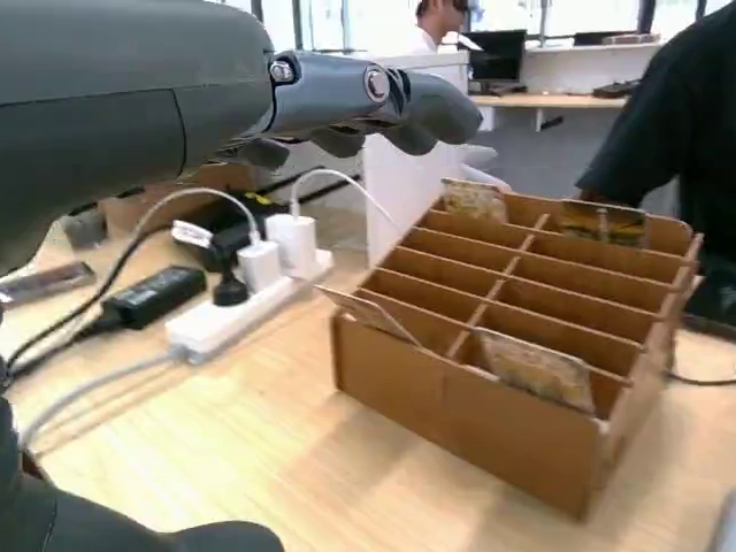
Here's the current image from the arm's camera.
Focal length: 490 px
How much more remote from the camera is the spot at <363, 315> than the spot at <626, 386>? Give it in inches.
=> 2.9 inches
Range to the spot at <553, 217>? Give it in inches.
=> 14.9 inches
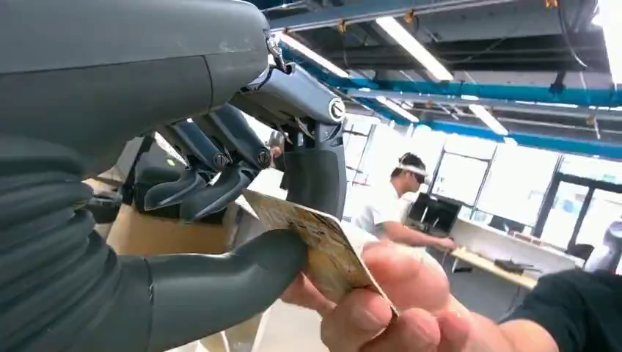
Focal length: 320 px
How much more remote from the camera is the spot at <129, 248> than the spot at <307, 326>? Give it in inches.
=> 8.8 inches
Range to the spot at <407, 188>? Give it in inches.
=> 85.4 inches
